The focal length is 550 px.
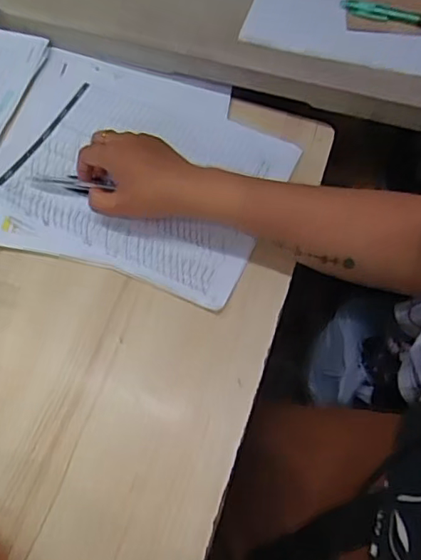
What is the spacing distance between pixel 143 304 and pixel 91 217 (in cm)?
10.7

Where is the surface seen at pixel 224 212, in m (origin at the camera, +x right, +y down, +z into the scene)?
(0.013, -0.060, 0.485)

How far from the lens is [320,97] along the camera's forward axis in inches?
22.80

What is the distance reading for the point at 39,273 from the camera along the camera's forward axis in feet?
1.678

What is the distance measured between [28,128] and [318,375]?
0.617 metres

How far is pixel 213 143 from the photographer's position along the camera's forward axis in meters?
0.590

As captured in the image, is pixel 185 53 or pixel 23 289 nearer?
pixel 23 289

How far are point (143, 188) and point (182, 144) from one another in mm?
117

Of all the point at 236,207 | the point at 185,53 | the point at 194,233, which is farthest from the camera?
the point at 185,53

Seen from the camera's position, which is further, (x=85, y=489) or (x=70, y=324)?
(x=70, y=324)

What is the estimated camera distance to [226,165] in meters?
0.585

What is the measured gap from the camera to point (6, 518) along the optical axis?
41.1cm

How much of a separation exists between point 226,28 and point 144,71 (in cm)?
19.5

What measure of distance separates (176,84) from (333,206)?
26.7cm

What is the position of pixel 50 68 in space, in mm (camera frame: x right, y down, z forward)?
(-184, -242, 624)

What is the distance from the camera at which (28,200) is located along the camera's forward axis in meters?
0.539

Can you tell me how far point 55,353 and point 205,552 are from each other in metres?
0.207

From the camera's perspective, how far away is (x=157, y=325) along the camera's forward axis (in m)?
0.494

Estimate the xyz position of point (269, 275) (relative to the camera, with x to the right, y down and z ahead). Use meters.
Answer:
(0.056, -0.004, 0.523)

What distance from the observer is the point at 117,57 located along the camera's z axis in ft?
2.040

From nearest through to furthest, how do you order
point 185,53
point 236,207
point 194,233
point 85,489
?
point 85,489
point 236,207
point 194,233
point 185,53

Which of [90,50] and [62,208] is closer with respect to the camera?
[62,208]

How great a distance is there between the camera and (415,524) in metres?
0.284
